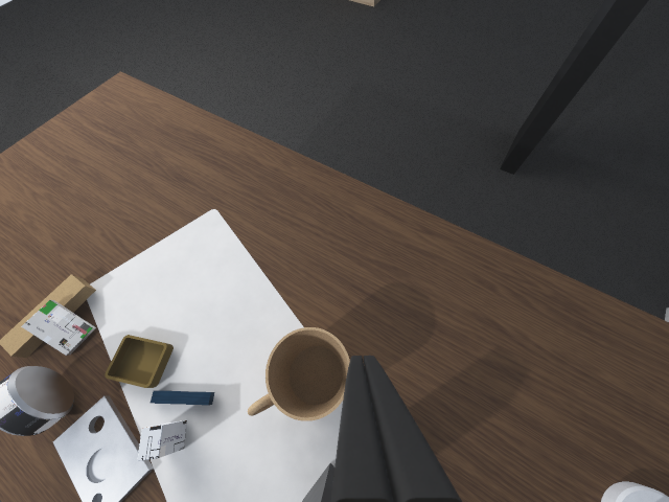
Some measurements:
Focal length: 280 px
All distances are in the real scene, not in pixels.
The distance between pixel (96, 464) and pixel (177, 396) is 121 mm.
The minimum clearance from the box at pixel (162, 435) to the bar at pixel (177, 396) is 20 mm.
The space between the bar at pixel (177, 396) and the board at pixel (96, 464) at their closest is 42 mm.
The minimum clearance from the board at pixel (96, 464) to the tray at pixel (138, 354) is 22 mm.
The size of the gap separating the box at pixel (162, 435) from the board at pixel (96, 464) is 21 mm.
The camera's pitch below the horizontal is 64 deg.
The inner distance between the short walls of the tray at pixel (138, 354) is 65 mm.
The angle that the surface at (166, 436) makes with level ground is 89 deg.
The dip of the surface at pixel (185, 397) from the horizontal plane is 1 deg.
